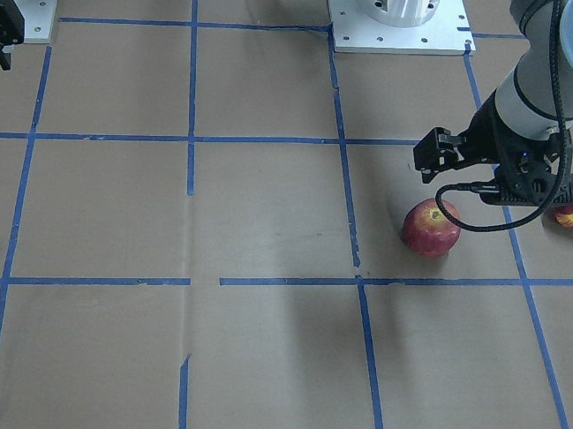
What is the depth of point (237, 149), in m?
0.967
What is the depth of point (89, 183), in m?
0.930
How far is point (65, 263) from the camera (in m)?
0.858
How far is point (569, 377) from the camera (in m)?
0.811
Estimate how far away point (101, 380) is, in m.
0.782
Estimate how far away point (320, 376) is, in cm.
79.6
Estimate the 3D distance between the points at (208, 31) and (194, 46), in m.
0.044
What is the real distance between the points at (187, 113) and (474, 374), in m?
0.567
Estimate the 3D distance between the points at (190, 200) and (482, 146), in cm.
43.3
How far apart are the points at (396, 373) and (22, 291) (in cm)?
51.0
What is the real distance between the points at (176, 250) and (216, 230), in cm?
6.7
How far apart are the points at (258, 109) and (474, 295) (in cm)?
43.2
